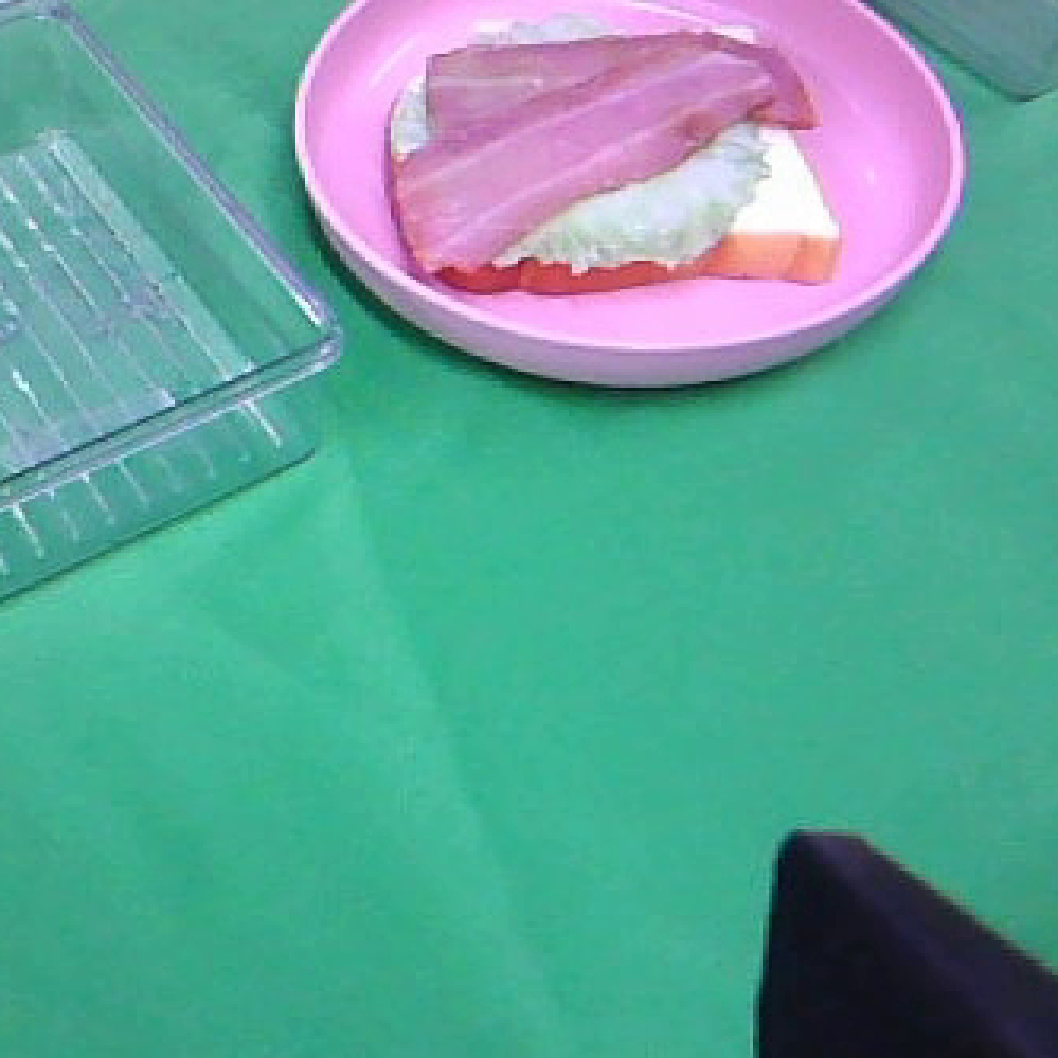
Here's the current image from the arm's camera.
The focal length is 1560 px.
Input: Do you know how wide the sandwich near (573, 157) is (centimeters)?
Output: 13.1
